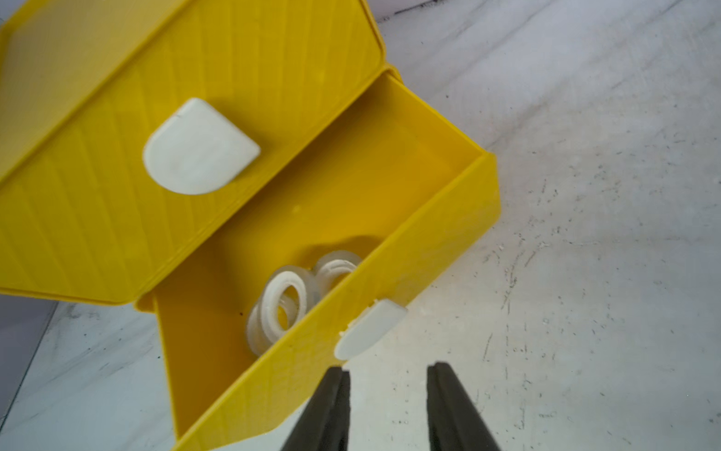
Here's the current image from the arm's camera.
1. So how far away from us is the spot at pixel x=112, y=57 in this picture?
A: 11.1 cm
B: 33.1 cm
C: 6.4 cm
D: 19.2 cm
A
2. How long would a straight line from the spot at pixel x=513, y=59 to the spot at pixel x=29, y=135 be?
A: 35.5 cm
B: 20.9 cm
A
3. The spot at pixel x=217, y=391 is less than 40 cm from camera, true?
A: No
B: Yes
B
